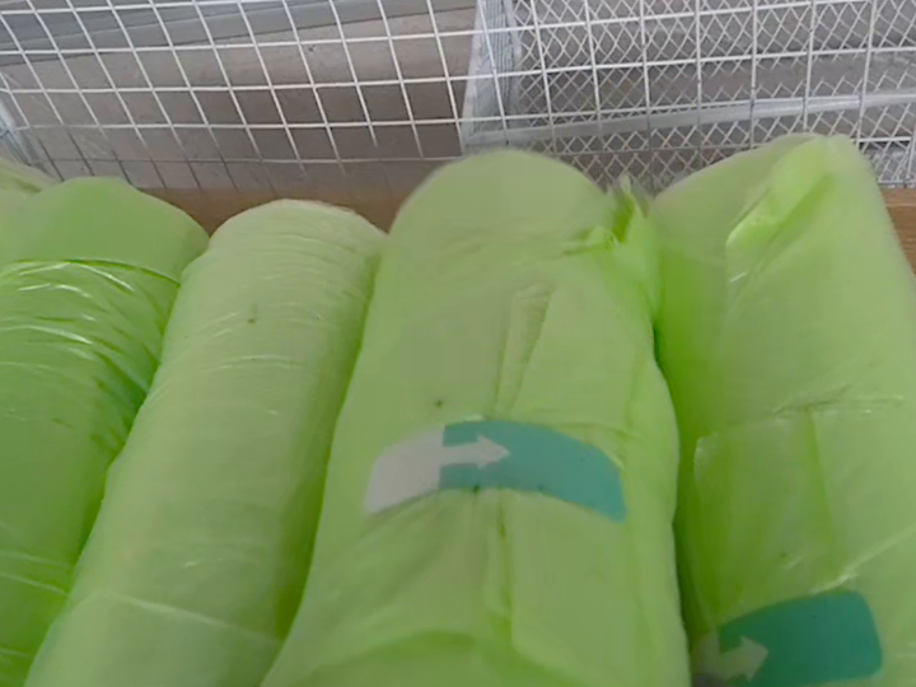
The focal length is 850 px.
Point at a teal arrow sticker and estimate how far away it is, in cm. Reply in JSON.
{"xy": [468, 456], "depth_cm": 9.5}
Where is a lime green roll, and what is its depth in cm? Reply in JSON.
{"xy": [875, 620], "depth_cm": 9.8}
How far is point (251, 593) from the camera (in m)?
0.119
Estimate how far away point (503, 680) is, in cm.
7.5
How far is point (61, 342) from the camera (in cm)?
16.0
